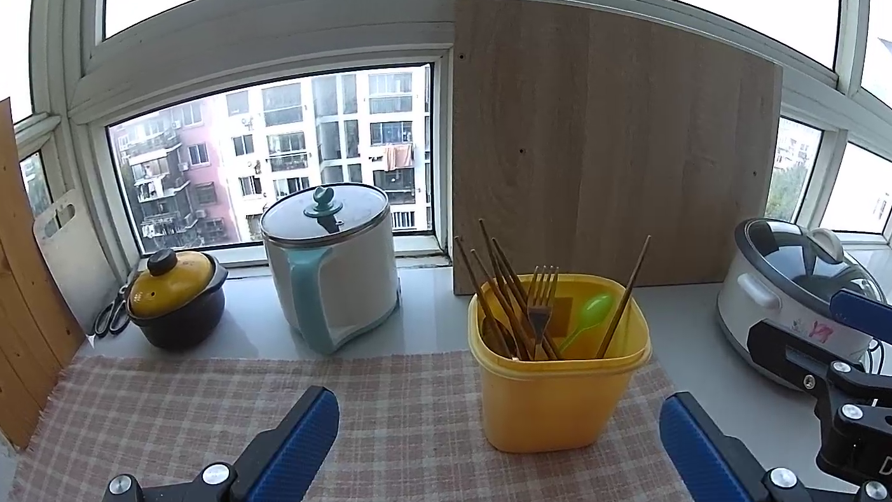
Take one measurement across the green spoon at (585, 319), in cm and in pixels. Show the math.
Actual size ≈ 7.0 cm
Opposite edges: (559, 346), (611, 294)
Apparent size = √((611 - 559)² + (346 - 294)²) = 74 px
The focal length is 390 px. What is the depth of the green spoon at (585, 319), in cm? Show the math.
Distance = focal length · actual size / apparent size = 390 · 7.0 / 74 = 36.9 cm
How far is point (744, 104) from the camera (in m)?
0.489
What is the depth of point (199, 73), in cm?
37.4
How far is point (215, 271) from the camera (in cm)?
44.9
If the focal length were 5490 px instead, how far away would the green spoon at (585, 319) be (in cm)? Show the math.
Distance = focal length · actual size / apparent size = 5490 · 7.0 / 74 = 519.3 cm
